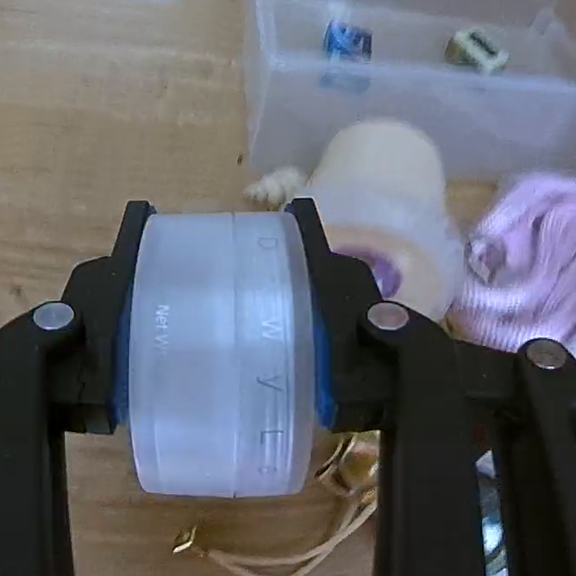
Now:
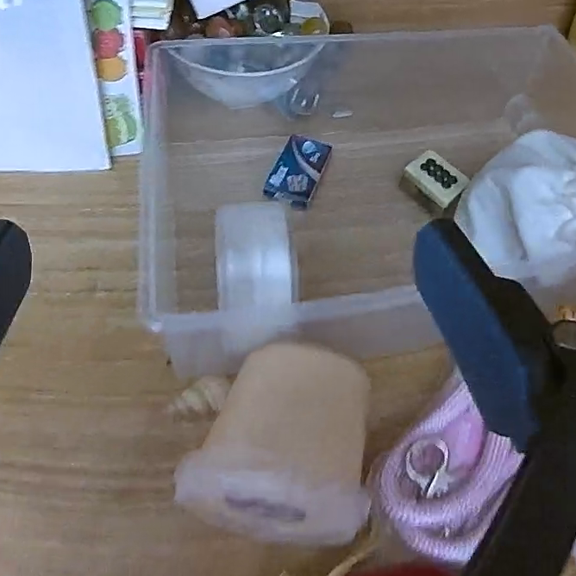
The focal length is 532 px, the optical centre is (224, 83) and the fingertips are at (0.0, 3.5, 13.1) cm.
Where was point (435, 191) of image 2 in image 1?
[480, 58]
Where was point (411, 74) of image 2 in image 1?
out of view
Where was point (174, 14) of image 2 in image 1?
out of view
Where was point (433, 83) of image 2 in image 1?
out of view
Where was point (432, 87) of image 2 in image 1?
out of view
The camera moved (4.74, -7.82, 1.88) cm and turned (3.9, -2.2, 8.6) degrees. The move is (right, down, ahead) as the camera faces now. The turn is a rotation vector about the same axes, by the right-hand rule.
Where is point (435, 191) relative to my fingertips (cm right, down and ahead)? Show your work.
In image 1: (480, 58)
Lens distortion: too large to triangulate
Estimated depth ≈ 27.2 cm
Right of the camera ≈ 11.6 cm
Down from the camera ≈ 6.0 cm
From the fingertips = (right, down, depth) - fingertips = (11.6, 6.0, 27.2) - (0.0, 3.5, 13.1) = (11.6, 2.5, 14.1) cm
Between the fingers? no
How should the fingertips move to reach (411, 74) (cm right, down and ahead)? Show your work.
In image 1: out of view, so can't triangulate
Estimated depth ≈ 30.5 cm
Right of the camera ≈ 11.3 cm
Down from the camera ≈ -0.5 cm
From the fingertips = (right, down, depth) - fingertips = (11.3, -0.5, 30.5) - (0.0, 3.5, 13.1) = (11.3, -4.0, 17.4) cm
Between the fingers? no
